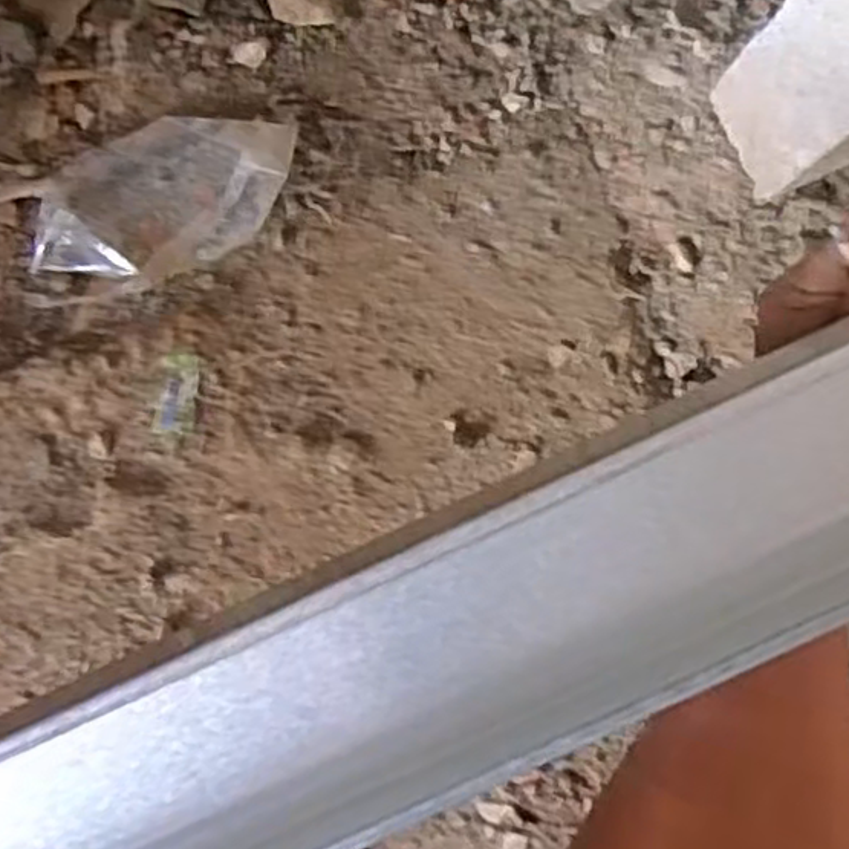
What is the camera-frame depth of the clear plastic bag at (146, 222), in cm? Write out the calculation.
Edge pixels: (30, 253), (296, 146)
Actual span across the view ~ 18.3 cm
Span in the image = sqrt((296 - 30)**2 + (253 - 146)**2) = 287 px
Focal length ~ 1000 px
Depth = focal length * actual span / span in the image = 1000 * 18.3 / 287 = 63.8 cm
